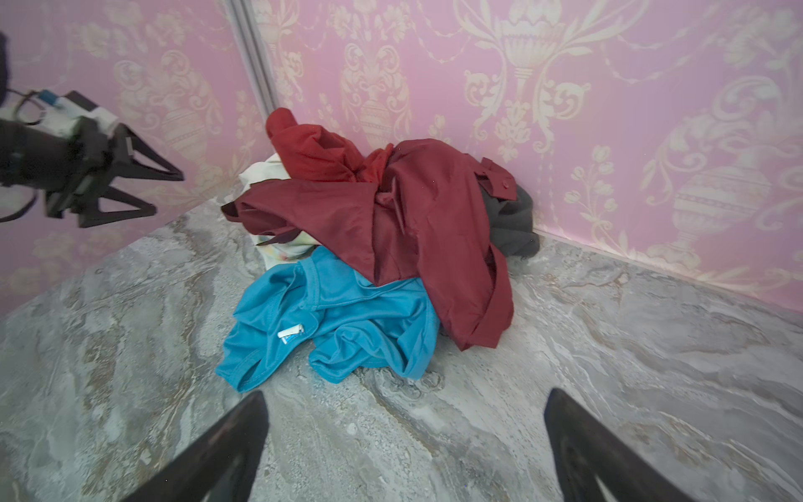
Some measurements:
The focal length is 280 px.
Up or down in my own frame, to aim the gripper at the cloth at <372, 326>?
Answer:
down
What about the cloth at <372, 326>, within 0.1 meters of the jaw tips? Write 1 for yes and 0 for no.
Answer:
0
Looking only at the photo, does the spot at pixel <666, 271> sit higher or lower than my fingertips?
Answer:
higher
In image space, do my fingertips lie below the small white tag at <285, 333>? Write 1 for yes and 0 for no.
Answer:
1
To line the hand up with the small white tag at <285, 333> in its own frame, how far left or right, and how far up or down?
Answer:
13.6 centimeters to the left, 15.2 centimeters down
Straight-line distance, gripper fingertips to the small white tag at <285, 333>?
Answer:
28.1 centimeters
